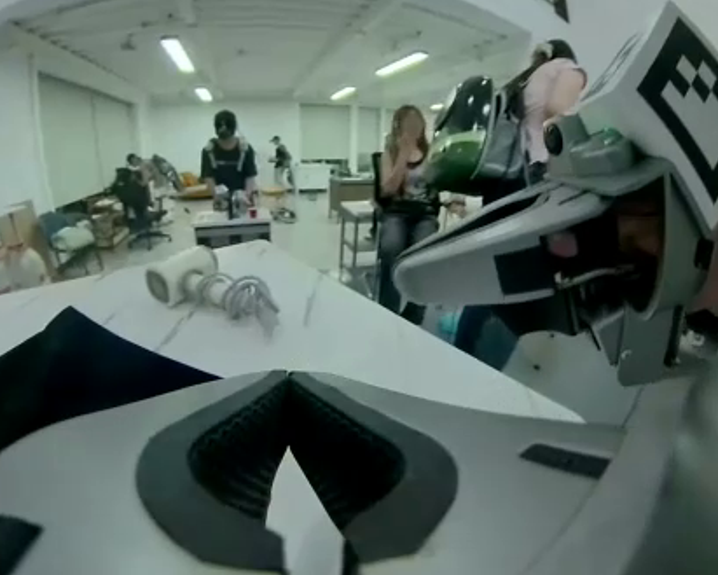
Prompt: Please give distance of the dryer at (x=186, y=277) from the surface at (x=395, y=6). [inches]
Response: 122.2 in

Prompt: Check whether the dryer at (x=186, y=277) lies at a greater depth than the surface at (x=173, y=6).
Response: no

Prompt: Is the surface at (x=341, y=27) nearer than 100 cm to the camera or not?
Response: no

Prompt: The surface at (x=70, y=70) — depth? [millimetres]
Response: 1375 mm

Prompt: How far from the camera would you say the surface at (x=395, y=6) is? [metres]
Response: 1.772 m

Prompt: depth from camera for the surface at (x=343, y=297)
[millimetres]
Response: 438 mm

